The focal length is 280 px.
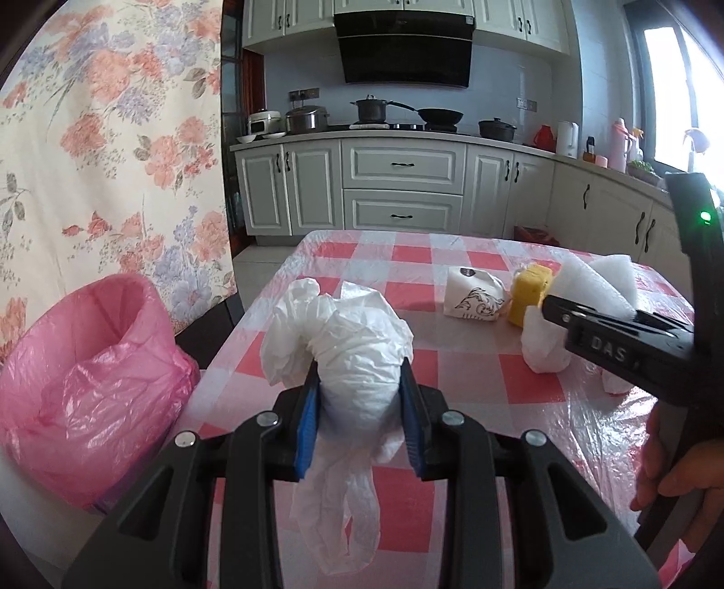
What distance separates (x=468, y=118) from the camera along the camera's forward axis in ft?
5.343

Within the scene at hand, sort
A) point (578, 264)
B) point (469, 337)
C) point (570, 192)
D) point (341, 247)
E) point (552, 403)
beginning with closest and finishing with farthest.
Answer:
point (578, 264)
point (552, 403)
point (469, 337)
point (341, 247)
point (570, 192)

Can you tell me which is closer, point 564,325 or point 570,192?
point 564,325

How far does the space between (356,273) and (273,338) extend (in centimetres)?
24.0

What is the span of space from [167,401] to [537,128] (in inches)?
97.80

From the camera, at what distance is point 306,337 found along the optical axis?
0.117m

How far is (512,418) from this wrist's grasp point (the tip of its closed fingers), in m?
0.131

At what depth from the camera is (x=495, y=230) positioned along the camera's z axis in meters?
1.574

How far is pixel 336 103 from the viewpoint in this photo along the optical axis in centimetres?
175.0

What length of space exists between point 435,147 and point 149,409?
1671 mm

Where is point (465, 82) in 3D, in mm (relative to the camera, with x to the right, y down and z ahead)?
(737, -1513, 1420)

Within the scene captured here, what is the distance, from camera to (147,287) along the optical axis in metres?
0.200

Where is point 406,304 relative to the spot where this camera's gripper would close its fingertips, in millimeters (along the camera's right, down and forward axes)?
(49, -28, 166)

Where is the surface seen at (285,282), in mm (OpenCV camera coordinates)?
(-95, -19, 343)

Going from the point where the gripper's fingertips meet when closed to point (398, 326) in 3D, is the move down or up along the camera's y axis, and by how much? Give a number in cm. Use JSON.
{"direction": "up", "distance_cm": 2.2}

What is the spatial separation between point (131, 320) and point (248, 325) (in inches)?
5.93

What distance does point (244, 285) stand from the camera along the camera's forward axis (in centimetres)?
156.3

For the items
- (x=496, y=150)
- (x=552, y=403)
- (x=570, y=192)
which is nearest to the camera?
(x=552, y=403)

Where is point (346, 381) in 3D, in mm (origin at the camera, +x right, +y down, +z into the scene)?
(-5, 30, 98)

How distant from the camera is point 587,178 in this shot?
3.107 feet

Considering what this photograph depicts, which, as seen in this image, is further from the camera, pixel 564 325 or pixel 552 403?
pixel 552 403

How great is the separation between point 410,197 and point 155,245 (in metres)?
1.453

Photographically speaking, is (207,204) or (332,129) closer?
(207,204)

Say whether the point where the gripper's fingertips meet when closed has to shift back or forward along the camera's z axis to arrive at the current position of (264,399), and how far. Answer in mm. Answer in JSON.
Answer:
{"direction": "forward", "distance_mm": 67}

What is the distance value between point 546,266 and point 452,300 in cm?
25.0

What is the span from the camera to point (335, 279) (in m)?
0.345

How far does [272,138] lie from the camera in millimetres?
1522
